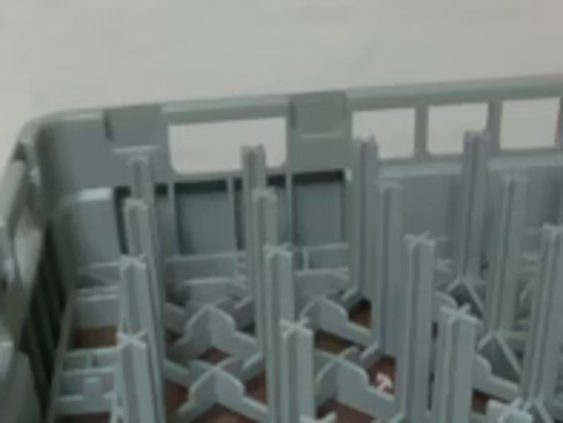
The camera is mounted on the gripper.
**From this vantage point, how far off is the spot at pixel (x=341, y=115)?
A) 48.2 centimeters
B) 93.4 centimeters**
A

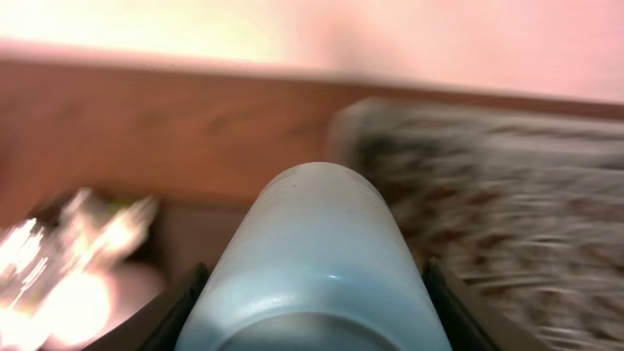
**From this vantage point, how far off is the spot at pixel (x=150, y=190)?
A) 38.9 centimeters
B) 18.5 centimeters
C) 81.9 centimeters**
A

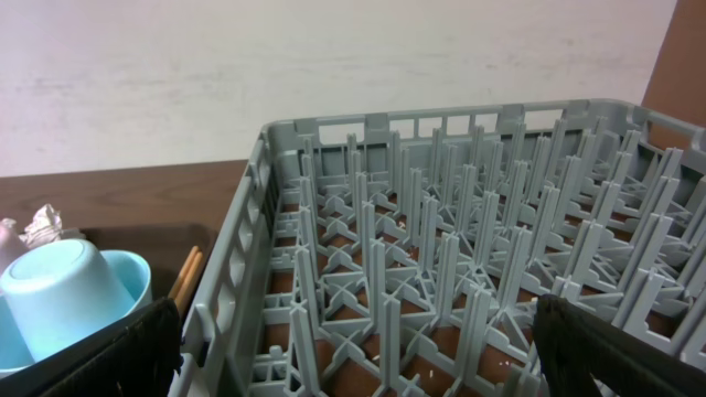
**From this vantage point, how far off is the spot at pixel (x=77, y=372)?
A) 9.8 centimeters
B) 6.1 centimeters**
B

